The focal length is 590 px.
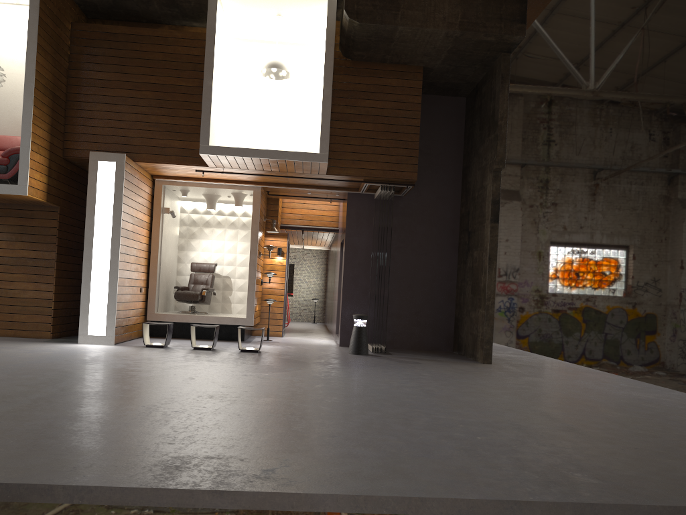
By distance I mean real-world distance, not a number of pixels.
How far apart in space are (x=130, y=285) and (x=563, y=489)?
8.57m

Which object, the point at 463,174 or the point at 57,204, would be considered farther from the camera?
the point at 463,174

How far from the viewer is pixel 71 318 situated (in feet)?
35.2

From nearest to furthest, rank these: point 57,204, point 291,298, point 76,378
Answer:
1. point 76,378
2. point 57,204
3. point 291,298

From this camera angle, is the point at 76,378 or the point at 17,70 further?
the point at 17,70

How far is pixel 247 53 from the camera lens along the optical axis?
11.0 metres

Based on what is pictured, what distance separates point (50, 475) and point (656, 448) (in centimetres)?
401

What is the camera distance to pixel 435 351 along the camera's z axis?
1163cm

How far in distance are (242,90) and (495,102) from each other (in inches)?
180

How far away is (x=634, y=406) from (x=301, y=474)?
4.43m

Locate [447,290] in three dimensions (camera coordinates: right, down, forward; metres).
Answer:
(2.07, 0.07, 11.78)

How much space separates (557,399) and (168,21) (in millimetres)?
9170

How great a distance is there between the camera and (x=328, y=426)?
4.51m

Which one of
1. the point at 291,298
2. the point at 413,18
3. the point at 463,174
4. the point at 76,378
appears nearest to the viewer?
the point at 76,378

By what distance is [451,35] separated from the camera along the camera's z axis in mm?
9132

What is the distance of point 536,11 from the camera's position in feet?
43.0

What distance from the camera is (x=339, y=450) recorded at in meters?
3.80

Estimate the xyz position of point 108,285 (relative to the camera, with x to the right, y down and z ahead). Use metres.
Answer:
(-3.77, -0.02, 9.52)

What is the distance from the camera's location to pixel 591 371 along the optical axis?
958 cm

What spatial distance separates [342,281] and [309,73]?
3.97m

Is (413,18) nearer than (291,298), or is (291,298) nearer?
(413,18)

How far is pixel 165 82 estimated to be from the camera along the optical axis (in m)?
10.1

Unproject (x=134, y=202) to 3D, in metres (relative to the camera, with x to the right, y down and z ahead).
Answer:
(-3.58, -1.45, 10.22)
